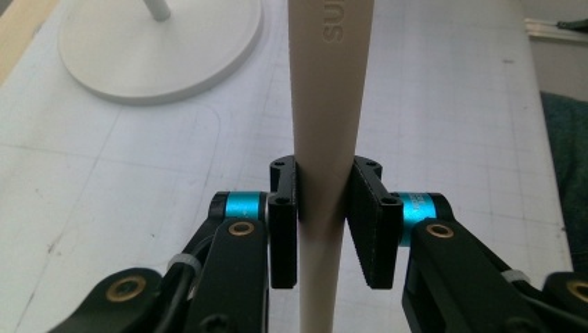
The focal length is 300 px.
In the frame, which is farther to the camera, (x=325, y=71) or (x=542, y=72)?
(x=542, y=72)

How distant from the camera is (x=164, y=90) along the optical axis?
26.9 centimetres

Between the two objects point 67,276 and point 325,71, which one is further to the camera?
point 67,276

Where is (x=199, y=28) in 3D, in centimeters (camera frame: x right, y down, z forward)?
(-9.5, -13.7, 29.8)

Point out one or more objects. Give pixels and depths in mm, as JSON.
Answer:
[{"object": "handle", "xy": [326, 104], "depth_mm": 79}]

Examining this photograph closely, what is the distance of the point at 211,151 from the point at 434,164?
0.609 feet

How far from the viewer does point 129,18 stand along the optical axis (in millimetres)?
307

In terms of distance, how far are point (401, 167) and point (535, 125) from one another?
0.412 feet

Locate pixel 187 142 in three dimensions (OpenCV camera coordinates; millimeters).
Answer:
(-92, -21, 262)

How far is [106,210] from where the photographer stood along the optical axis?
0.787 ft

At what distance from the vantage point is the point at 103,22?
0.305 m

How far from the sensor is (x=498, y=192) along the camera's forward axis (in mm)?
234

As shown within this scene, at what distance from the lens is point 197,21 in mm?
302

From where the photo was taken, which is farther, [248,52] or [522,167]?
[248,52]

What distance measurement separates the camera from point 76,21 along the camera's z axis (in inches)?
12.07

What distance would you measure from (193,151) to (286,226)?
8.08 inches

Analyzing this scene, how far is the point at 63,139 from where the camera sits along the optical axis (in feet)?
0.876

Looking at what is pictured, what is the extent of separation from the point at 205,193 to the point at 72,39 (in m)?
0.217
